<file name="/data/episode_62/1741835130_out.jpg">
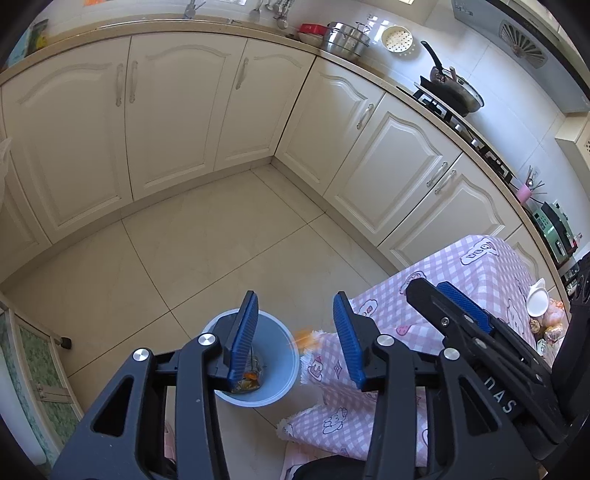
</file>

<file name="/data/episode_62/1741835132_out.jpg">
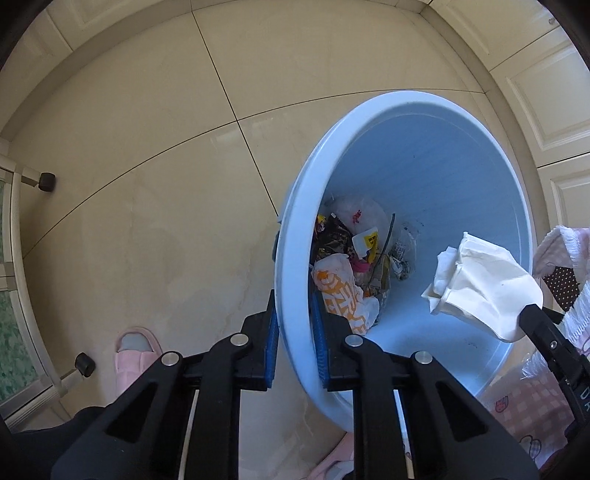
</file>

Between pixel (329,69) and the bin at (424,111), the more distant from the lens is pixel (329,69).
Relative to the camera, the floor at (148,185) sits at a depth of 30.9 cm.
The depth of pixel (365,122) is 8.4 cm.
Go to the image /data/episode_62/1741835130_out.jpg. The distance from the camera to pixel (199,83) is 60.9 cm.
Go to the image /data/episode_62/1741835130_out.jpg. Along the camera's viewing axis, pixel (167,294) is 71.5 cm out.
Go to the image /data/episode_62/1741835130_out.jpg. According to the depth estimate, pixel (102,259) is 65.9 cm from the camera.
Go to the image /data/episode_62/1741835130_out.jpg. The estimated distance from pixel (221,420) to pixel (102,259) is 73.4 cm.
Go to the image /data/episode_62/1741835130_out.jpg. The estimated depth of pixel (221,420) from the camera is 52.9 cm.
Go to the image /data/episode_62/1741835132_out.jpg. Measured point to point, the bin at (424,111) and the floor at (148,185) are 37.8 cm apart.
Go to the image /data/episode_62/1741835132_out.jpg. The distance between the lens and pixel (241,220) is 33.7 cm.
